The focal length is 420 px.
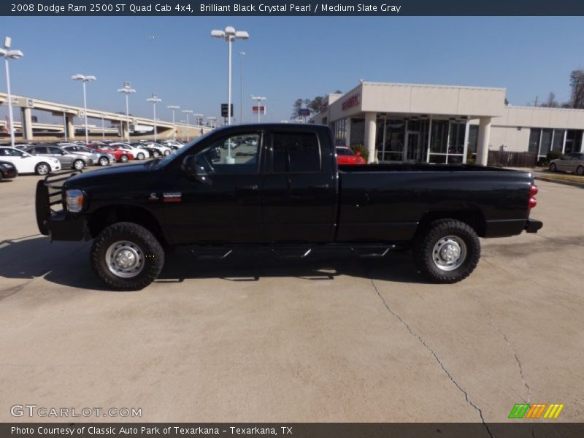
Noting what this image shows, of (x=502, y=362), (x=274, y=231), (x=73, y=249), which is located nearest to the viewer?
(x=502, y=362)

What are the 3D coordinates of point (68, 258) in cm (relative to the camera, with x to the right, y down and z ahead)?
(-356, 63, 671)

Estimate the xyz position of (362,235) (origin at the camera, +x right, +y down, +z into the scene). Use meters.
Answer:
(0.92, 0.22, 5.52)

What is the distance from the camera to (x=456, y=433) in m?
2.81

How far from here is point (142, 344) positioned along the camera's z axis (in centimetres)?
394

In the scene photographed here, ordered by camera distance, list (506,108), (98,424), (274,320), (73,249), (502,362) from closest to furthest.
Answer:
(98,424), (502,362), (274,320), (73,249), (506,108)

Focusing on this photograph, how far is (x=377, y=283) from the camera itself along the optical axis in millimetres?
5680

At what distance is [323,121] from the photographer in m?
53.5

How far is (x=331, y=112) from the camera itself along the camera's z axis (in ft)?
137

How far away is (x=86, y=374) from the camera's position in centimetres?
343

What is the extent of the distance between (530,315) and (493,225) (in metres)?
1.38

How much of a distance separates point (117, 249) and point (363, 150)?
24358 mm

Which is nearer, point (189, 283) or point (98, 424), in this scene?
point (98, 424)

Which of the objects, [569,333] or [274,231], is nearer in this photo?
[569,333]

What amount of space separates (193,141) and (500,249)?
18.8 feet

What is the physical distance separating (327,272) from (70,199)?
11.5ft

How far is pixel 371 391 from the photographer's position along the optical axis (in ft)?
10.7

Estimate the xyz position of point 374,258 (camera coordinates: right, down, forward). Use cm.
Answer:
(135, 64, 687)

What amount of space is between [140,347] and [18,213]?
890cm

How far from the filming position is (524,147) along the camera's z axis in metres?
37.1

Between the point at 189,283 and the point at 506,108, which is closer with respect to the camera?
the point at 189,283

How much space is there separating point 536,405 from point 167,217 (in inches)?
164

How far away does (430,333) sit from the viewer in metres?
4.23
